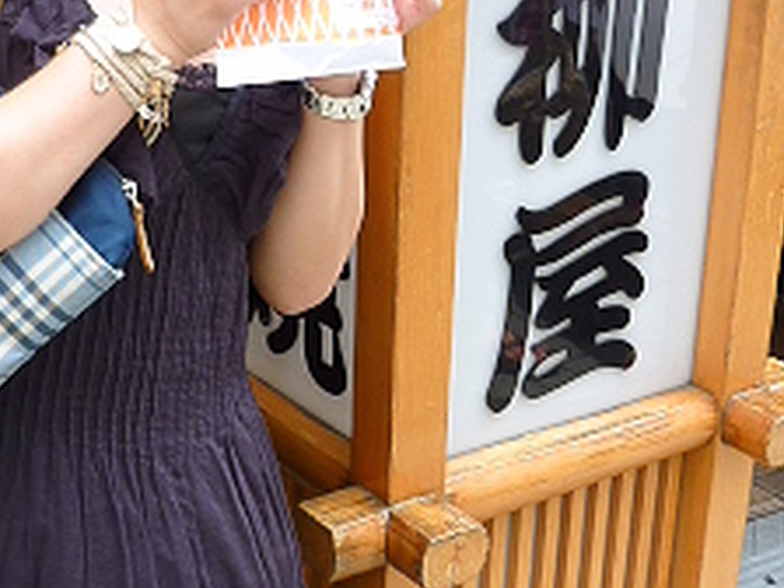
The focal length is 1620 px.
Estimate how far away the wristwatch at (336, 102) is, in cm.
102.0
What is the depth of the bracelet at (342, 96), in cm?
102.0
